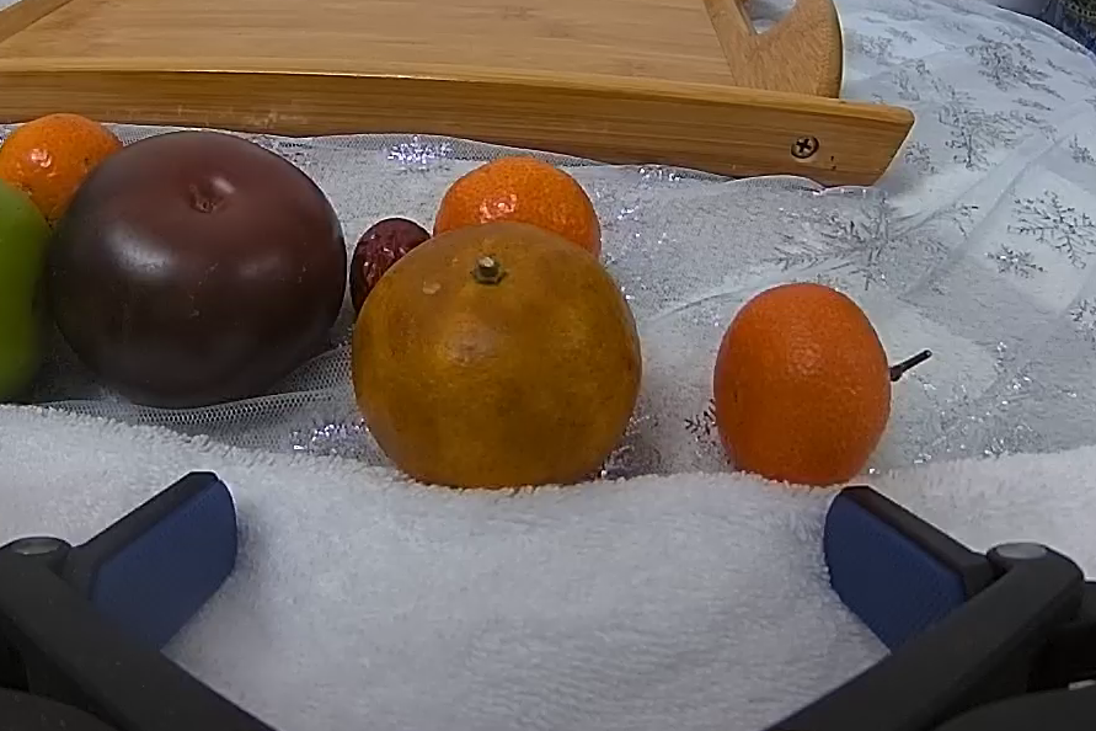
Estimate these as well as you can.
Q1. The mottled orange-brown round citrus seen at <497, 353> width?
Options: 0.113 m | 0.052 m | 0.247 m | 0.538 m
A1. 0.052 m

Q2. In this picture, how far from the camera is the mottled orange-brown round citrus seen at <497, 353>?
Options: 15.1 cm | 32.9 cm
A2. 15.1 cm

